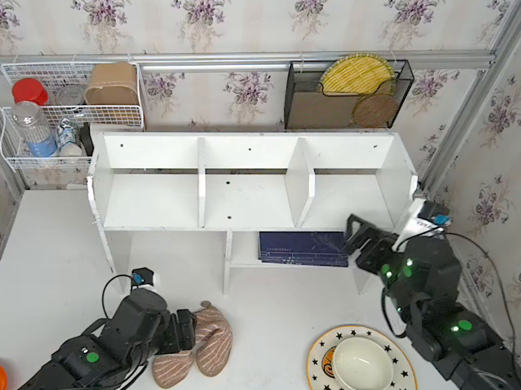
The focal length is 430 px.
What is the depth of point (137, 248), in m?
1.086
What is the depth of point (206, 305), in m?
0.980
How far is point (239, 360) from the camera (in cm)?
90.0
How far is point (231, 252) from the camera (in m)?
0.876
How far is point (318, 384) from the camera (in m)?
0.858
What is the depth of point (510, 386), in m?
0.481
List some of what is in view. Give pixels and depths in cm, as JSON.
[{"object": "cream ceramic bowl", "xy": [362, 365], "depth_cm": 87.9}]
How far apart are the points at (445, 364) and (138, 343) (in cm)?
40.3
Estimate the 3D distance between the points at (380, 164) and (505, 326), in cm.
51.4
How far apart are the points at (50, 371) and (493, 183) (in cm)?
105.3
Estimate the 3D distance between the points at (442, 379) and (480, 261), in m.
0.656
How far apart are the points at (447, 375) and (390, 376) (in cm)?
29.7
